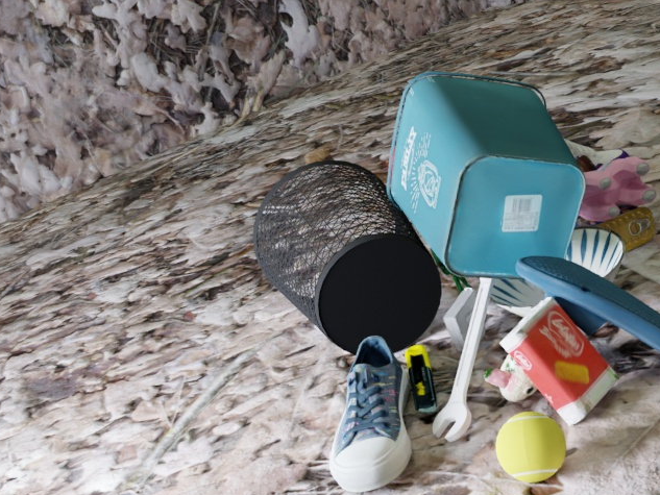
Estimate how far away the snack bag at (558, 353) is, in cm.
97.2
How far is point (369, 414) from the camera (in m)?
0.99
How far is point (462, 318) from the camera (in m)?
1.17
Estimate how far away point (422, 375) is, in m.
1.10
